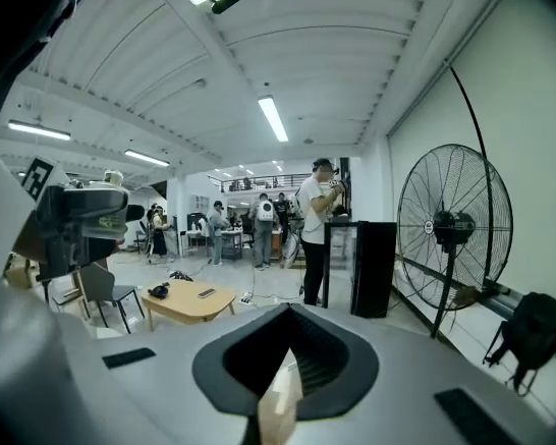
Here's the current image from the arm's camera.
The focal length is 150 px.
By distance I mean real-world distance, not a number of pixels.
Determine the distance from the point at x=264, y=241 to the point at x=335, y=133. About 2.78 meters
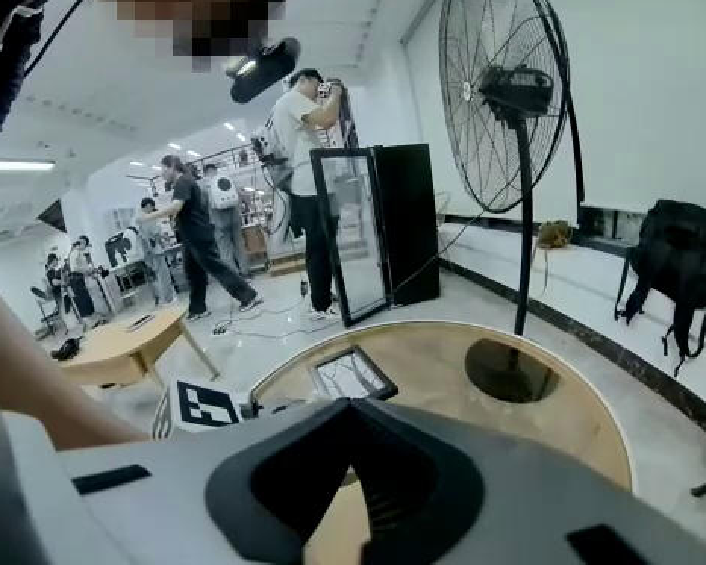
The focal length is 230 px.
Determine the distance from the point at x=243, y=411 to the point at x=374, y=394. About 0.20 meters
